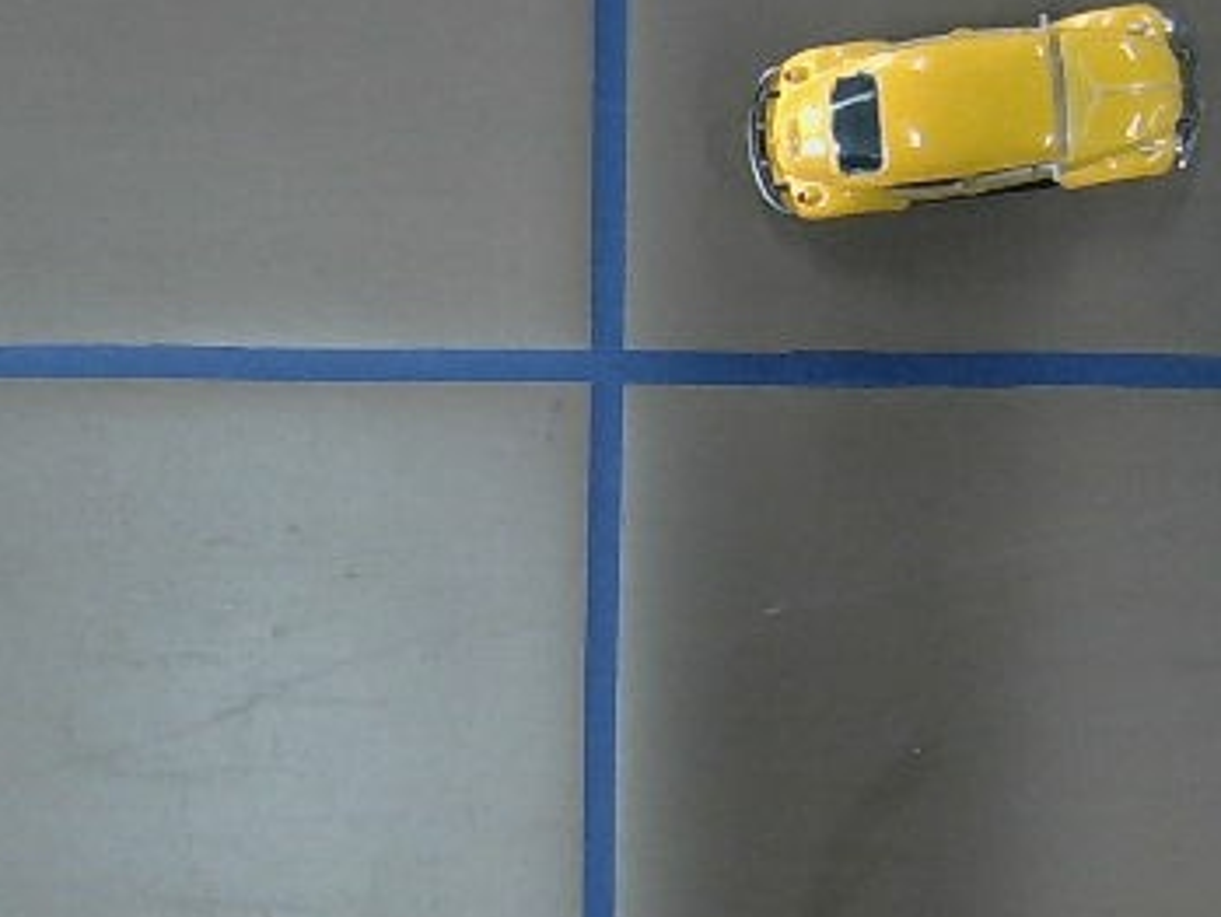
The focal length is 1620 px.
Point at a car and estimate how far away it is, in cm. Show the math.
Pixel: (1058, 103)
Edges: (751, 143), (1191, 84)
Size in the image = √((1191 − 751)² + (143 − 84)²) = 444 px
Real size ≈ 11.9 cm
Distance from the camera = focal length × real size / size in the image = 1620 × 11.9 / 444 = 43.4 cm
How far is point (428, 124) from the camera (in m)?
0.478
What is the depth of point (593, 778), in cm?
50.7
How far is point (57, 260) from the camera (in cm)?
48.7
